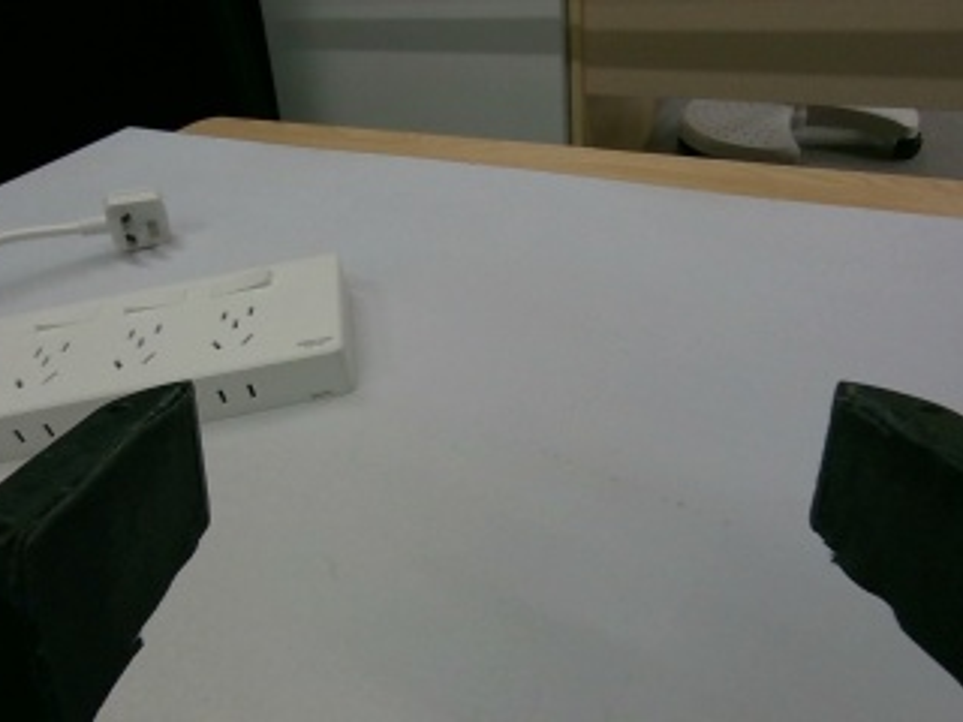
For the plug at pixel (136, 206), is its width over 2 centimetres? yes
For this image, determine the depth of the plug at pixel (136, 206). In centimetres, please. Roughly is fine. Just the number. 41
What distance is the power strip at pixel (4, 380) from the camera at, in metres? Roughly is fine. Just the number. 0.29
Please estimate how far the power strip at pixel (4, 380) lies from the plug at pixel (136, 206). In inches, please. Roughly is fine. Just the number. 6
